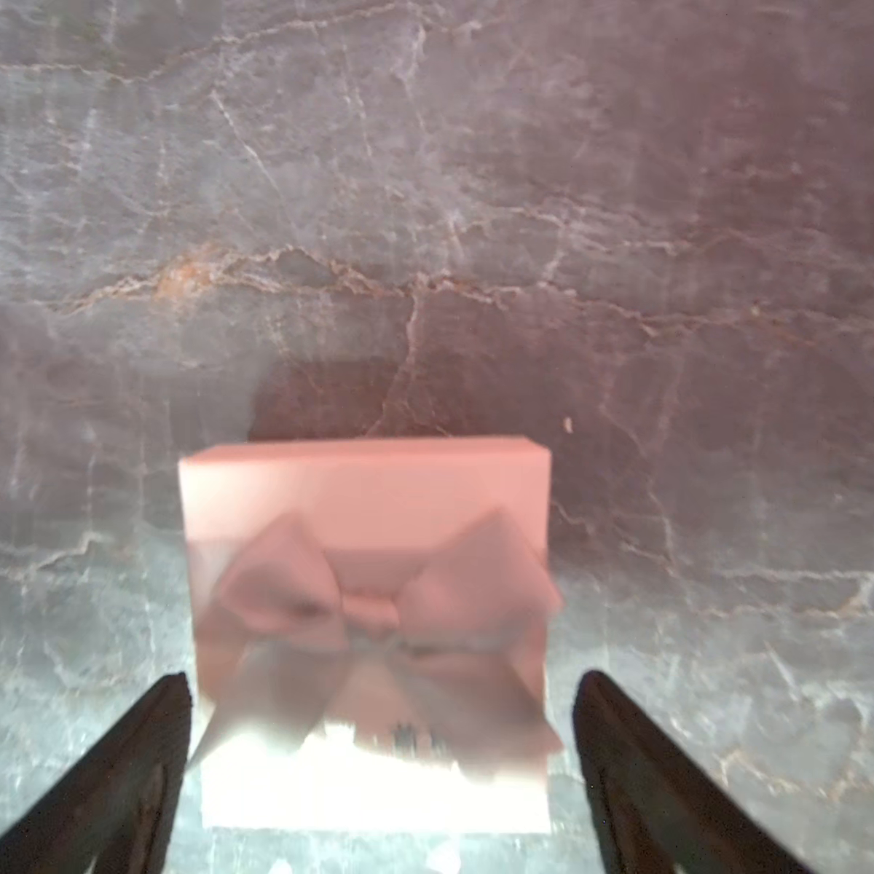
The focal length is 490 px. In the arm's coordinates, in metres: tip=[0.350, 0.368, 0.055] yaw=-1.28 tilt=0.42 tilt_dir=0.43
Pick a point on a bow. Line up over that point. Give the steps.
Bow: at (444, 629)
Where the gripper would land: (378, 707)
Gap right in the picture ≈ 0.013 m
Gap up in the picture ≈ 0.015 m
Picture right, in the arm's axes = (cos(yaw), sin(yaw)) = (cos(-1.28), sin(-1.28)) = (0.287, -0.958)
Picture up, in the arm's axes = (-sin(yaw), cos(yaw)) = (0.958, 0.287)
Move = gap right × picture right + gap up × picture up = 0.013 × (0.287, -0.958) + 0.015 × (0.958, 0.287) = (0.018, -0.008) m
New position = tip + move = (0.350, 0.368) + (0.018, -0.008) = (0.368, 0.360) m
Distance to move = √(0.018² + (-0.008)²) = 0.01970 m
Already lined up (within 0.02 m)? 0.01970 < 0.02, so yes
